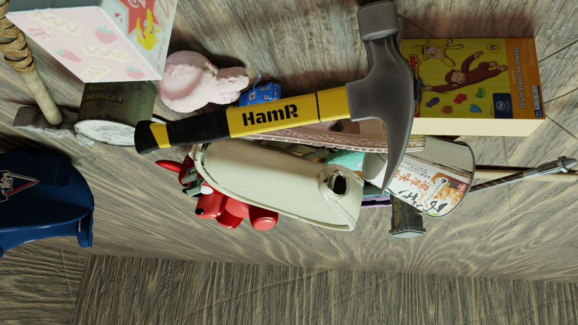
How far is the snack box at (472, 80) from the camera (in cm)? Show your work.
Opposite edges: (401, 54), (537, 54)
Actual size parallel to the image plane ≈ 13.6 cm
Size in the image = 537 − 401 = 136 px
Focal length ≈ 410 px
Distance = focal length × actual size / size in the image = 410 × 13.6 / 136 = 41.0 cm
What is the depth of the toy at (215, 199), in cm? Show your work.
Opposite edges: (157, 160), (265, 230)
Actual size parallel to the image plane ≈ 22.8 cm
Size in the image = √((265 − 157)² + (230 − 160)²) = 129 px
Distance = focal length × actual size / size in the image = 410 × 22.8 / 129 = 72.5 cm
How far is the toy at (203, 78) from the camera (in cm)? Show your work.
Opposite edges: (157, 81), (249, 81)
Actual size parallel to the image plane ≈ 10.9 cm
Size in the image = 249 − 157 = 92 px
Distance = focal length × actual size / size in the image = 410 × 10.9 / 92 = 48.6 cm
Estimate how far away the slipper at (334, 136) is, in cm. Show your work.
Opposite edges: (245, 137), (424, 137)
Actual size parallel to the image plane ≈ 23.1 cm
Size in the image = 424 − 245 = 179 px
Distance = focal length × actual size / size in the image = 410 × 23.1 / 179 = 52.9 cm
